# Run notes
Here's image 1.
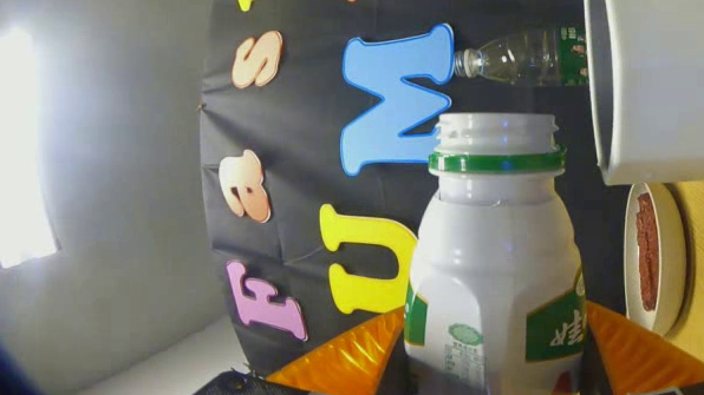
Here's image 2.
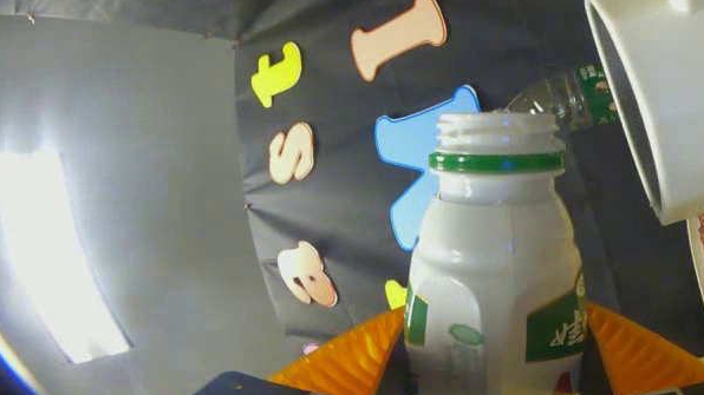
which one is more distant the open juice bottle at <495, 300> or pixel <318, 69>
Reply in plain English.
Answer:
The more distant is pixel <318, 69>.
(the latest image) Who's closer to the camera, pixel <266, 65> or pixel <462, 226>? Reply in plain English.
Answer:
Pixel <462, 226> is nearer.
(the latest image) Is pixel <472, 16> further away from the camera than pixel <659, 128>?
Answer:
Yes.
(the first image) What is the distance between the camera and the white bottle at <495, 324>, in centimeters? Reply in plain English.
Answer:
The white bottle at <495, 324> sits about 9.0 centimeters away.
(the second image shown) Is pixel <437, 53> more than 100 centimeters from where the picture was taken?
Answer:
No.
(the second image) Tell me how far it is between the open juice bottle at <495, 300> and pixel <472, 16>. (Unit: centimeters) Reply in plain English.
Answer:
Close to 84.8 centimeters.
